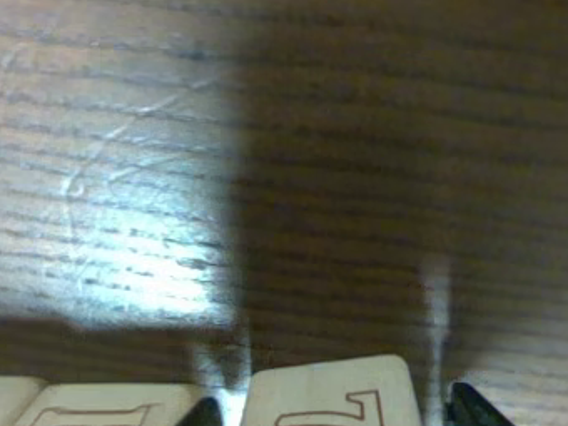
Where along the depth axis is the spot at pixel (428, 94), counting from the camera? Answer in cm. 8.7 centimeters
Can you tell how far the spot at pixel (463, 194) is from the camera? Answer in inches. 3.6 inches
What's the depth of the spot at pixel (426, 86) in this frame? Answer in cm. 8.6 centimeters
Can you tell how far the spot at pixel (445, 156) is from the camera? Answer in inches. 3.5 inches
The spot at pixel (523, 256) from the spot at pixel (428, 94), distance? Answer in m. 0.033 meters
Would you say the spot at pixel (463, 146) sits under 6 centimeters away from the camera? no
